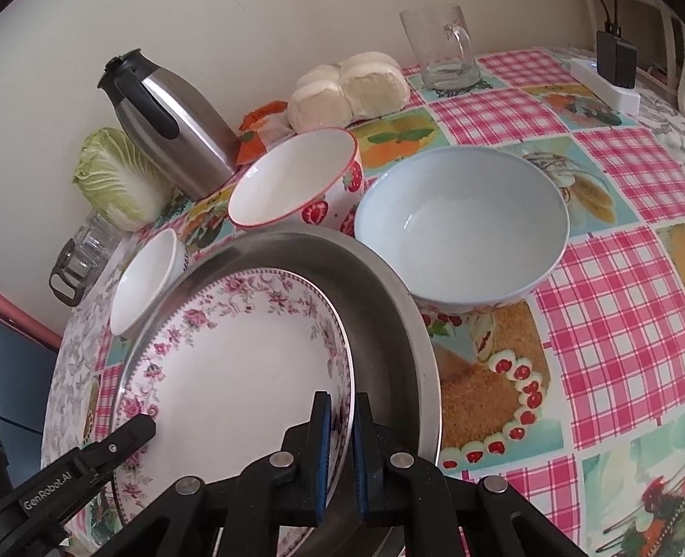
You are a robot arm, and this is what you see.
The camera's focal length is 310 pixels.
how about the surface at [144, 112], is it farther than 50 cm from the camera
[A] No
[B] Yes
A
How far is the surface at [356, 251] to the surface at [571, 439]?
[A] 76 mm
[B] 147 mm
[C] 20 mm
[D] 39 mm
B
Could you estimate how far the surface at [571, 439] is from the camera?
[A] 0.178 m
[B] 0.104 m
B
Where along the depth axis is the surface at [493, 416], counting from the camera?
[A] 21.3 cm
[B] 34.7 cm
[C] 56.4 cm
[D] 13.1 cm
D
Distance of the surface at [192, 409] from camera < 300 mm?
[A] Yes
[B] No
A
